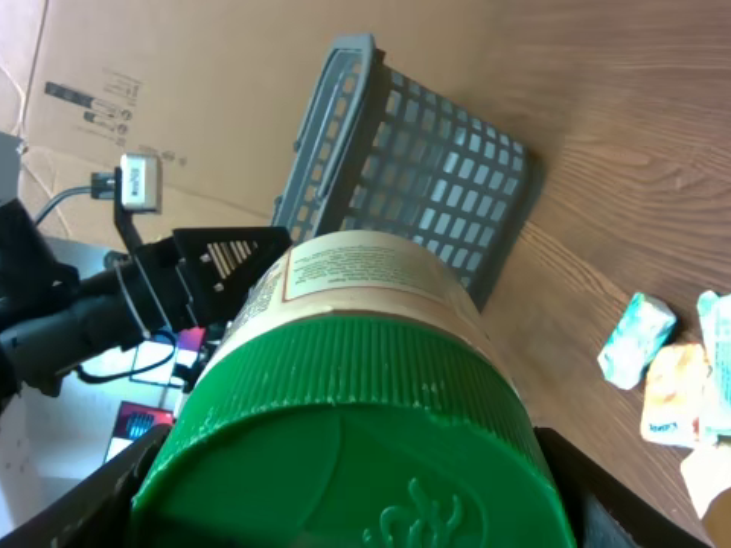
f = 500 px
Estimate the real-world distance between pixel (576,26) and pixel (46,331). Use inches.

27.7

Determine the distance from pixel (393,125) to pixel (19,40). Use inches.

23.1

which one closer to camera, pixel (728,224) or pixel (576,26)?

pixel (728,224)

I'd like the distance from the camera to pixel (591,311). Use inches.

20.0

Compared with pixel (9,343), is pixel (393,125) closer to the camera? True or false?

false

